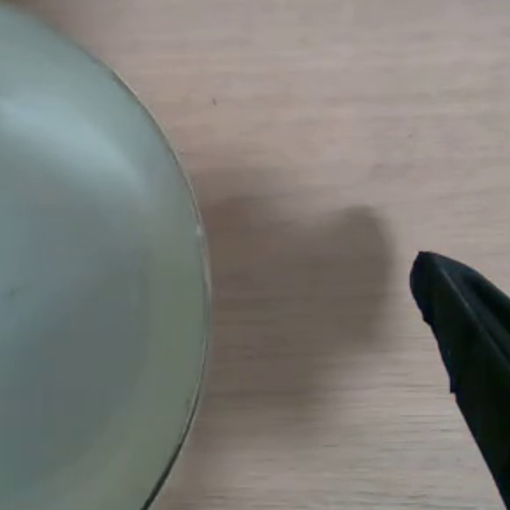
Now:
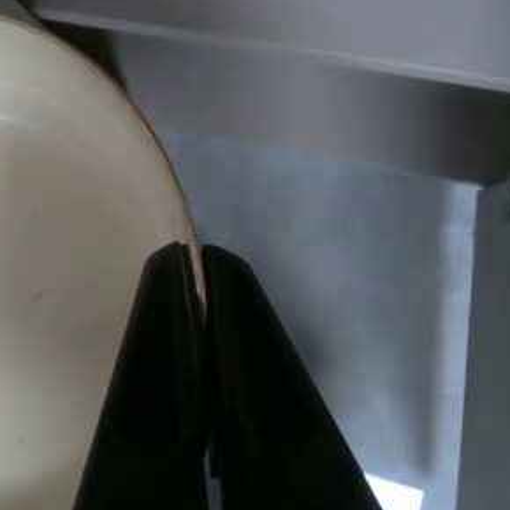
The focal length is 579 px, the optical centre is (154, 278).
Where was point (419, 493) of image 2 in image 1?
out of view
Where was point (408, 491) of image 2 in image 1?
out of view
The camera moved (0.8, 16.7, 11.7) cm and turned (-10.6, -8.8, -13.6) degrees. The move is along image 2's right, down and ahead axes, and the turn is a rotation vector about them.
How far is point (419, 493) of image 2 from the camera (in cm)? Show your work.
Same point in image 1: out of view, so can't triangulate
Depth ≈ 76.7 cm
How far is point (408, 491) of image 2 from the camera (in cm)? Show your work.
Same point in image 1: out of view, so can't triangulate
Depth ≈ 77.2 cm
